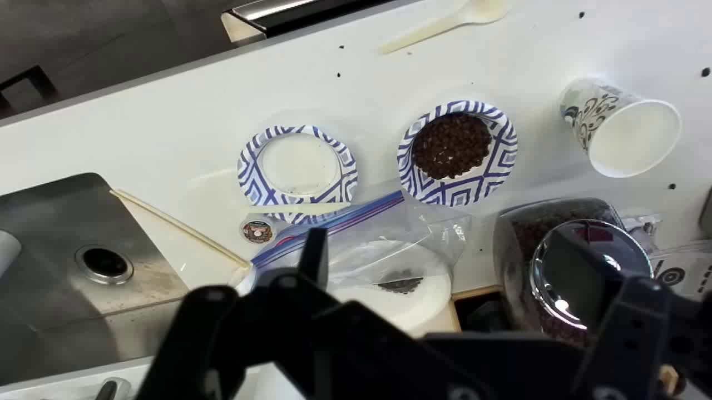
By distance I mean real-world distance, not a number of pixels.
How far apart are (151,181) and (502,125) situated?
0.466m

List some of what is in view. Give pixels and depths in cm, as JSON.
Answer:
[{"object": "bowl", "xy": [504, 145], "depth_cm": 51.2}]

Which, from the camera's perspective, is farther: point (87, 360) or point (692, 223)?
point (87, 360)

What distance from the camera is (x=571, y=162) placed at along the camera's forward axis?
1.827ft

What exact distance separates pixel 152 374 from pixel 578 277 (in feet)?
0.419

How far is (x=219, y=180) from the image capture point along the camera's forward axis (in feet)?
1.842

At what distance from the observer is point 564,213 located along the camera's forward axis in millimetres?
519

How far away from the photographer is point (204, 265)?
2.145 ft

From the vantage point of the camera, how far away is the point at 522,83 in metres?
0.490

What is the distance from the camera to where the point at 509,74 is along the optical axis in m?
0.483

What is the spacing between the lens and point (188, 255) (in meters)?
0.640

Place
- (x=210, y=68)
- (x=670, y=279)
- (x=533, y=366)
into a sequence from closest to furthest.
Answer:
(x=533, y=366) < (x=210, y=68) < (x=670, y=279)

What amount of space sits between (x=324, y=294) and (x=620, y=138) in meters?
0.426

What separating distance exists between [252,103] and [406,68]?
19.0 cm

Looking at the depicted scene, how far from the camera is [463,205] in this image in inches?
21.59

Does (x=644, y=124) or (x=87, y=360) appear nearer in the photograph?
(x=644, y=124)

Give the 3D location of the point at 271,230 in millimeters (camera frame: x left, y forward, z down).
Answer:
(120, 556, 40)

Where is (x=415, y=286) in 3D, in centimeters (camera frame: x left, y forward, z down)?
(-9.5, 68.8, 14.3)
